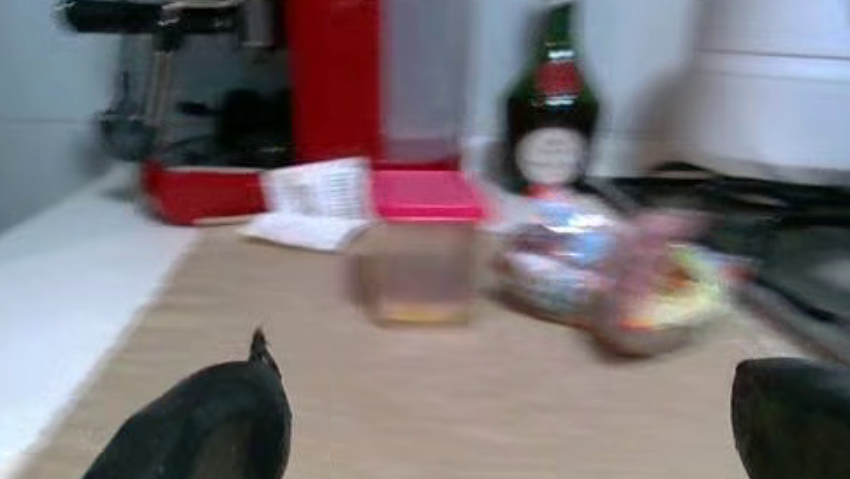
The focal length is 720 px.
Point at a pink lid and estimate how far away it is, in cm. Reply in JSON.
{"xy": [405, 196], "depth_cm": 35.5}
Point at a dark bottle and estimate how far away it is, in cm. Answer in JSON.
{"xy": [551, 104], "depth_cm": 62.6}
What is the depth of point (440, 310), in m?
0.362
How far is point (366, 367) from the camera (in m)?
0.320
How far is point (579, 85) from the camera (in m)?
0.629
